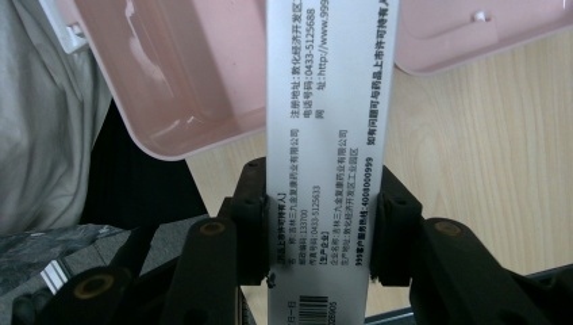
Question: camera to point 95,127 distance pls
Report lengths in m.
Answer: 0.37 m

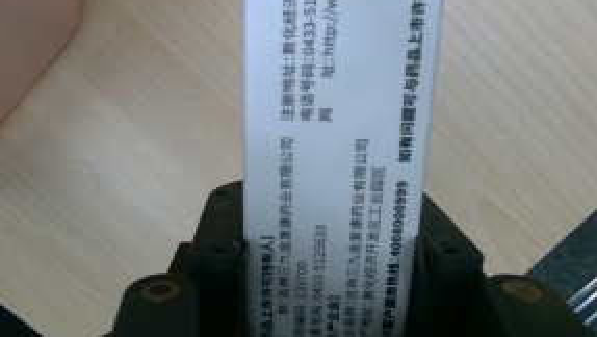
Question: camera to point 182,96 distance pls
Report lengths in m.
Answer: 0.26 m

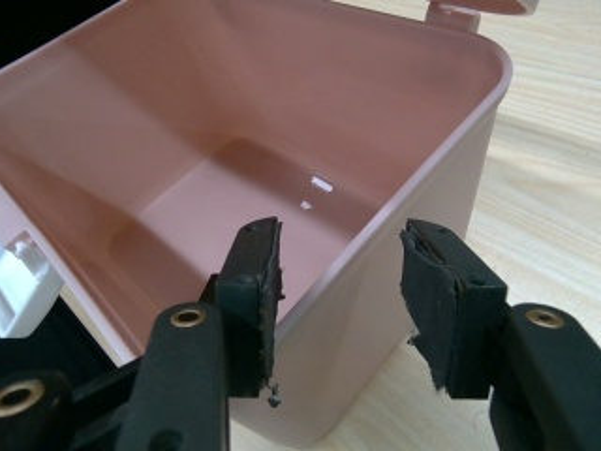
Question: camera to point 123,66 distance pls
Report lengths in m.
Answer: 0.25 m

